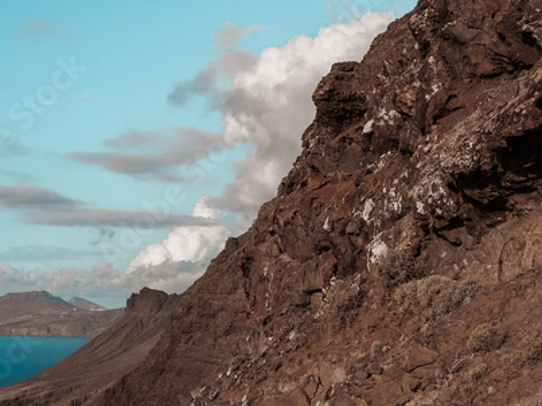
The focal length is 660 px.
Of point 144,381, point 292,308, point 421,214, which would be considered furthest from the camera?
point 144,381

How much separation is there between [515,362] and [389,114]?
14145 millimetres

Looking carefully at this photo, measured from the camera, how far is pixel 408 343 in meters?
17.4

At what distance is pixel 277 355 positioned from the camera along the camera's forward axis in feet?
71.1

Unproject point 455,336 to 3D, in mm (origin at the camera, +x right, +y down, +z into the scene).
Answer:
(4635, 3351, 16515)

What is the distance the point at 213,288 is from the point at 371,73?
83.2 feet

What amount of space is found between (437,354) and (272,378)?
18.9ft

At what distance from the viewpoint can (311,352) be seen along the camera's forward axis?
20.1 meters

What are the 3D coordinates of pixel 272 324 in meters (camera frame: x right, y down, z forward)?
(0.10, 4.74, 26.02)

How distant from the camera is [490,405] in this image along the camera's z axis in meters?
13.2

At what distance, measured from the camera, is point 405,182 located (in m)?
22.3

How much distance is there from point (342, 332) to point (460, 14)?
12.4m

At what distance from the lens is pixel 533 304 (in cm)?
1576

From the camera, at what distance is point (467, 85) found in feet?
74.8

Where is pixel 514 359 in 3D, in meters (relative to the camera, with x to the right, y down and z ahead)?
(5.17, 3.32, 13.91)

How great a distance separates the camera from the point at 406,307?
19.1 metres

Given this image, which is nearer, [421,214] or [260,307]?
[421,214]

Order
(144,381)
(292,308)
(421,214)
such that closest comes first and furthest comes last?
(421,214) < (292,308) < (144,381)

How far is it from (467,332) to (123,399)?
36971mm

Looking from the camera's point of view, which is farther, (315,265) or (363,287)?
(315,265)

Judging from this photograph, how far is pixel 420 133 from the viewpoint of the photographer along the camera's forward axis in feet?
78.7

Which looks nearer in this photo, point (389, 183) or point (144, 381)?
point (389, 183)

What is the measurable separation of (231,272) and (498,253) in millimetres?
32155
